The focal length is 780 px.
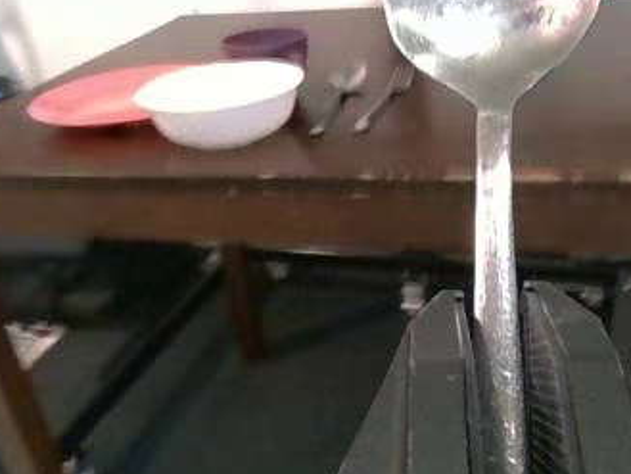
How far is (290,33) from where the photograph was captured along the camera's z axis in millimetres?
833

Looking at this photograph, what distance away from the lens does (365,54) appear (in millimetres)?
917

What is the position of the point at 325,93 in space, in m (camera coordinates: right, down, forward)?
(0.011, -0.150, 0.807)

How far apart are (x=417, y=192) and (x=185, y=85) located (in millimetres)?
298

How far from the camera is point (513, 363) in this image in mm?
89

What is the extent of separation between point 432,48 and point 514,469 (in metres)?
0.080

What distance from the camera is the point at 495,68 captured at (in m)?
0.130

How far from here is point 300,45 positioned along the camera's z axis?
0.811 meters

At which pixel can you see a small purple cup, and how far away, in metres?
(265,43), 0.816 metres

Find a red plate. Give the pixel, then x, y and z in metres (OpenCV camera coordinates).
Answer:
(89, 98), at (-0.244, -0.151, 0.873)

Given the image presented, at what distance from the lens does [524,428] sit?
0.275 ft

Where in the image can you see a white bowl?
[217,102]

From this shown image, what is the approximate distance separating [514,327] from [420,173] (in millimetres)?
502

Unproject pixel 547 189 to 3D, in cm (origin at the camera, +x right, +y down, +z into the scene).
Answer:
(17.3, -3.6, 56.3)

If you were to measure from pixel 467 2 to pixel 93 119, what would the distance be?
70.1 centimetres

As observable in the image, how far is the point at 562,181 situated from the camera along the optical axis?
0.557 m

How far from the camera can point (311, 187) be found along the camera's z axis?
0.626 metres
